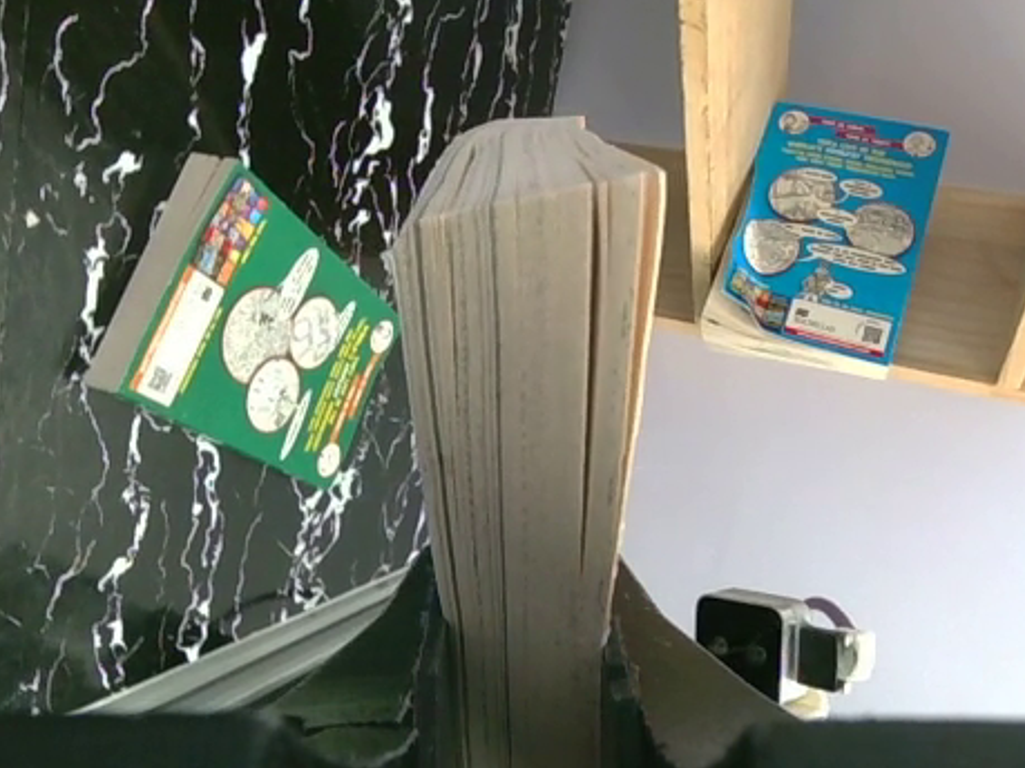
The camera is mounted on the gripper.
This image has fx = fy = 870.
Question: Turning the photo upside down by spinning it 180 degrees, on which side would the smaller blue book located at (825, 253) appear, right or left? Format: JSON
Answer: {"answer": "left"}

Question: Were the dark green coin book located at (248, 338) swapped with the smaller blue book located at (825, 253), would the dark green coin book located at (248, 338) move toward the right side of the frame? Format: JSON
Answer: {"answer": "yes"}

